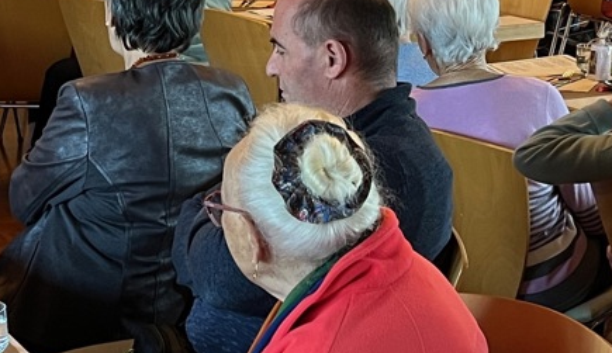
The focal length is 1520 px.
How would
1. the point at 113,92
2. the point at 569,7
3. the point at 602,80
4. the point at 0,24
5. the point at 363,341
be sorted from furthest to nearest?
the point at 569,7
the point at 0,24
the point at 602,80
the point at 113,92
the point at 363,341

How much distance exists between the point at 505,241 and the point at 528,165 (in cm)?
19

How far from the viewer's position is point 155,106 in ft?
10.2

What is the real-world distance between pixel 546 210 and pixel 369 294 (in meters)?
1.81

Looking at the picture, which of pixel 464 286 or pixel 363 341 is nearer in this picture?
pixel 363 341

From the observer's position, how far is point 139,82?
3.13 metres

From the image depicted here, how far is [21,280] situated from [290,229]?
1.44 meters

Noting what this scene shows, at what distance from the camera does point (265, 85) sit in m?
5.54

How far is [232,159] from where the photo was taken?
2.01 meters

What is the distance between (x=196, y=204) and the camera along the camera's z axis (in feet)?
9.71

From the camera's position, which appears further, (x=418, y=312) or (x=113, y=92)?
(x=113, y=92)

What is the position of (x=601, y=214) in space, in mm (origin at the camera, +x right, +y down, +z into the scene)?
(626, 80, 3247)

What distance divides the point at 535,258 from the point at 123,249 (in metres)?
0.99

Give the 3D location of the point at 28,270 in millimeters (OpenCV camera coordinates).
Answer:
(-593, 202, 3236)

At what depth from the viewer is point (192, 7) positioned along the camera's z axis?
328 cm

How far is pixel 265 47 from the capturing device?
541 centimetres

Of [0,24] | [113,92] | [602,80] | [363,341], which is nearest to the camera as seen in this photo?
[363,341]

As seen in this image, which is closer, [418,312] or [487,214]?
[418,312]

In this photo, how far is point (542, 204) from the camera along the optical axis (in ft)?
11.7

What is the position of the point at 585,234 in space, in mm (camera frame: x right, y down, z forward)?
(678, 139, 3712)

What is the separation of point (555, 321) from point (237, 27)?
353cm

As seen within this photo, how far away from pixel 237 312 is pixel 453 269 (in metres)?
0.44

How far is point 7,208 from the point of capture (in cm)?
621
